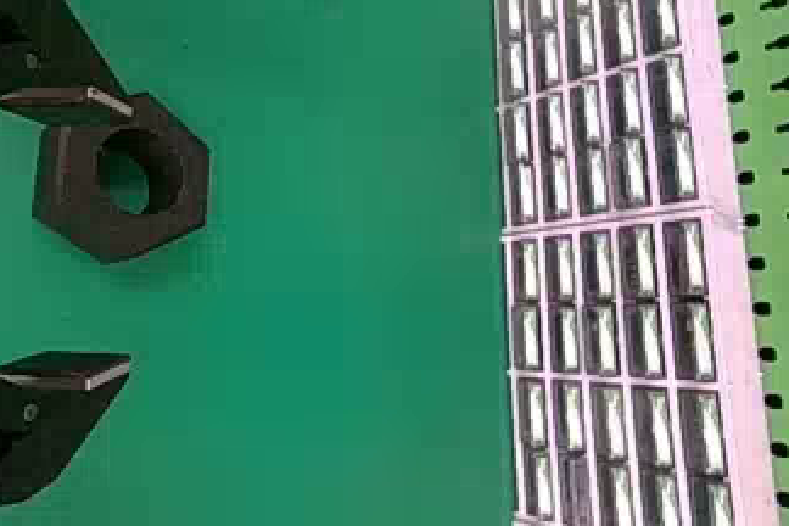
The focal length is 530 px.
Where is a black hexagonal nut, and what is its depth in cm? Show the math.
Position in the image: (115, 234)
Edge pixels: (36, 214), (206, 149)
Apparent size = sqrt((206 - 36)**2 + (214 - 149)**2) = 182 px
Real size ~ 10.1 cm
Depth = focal length * real size / apparent size = 530 * 10.1 / 182 = 29.4 cm
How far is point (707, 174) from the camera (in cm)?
50.7
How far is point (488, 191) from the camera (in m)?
0.644
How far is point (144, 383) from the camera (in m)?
0.330
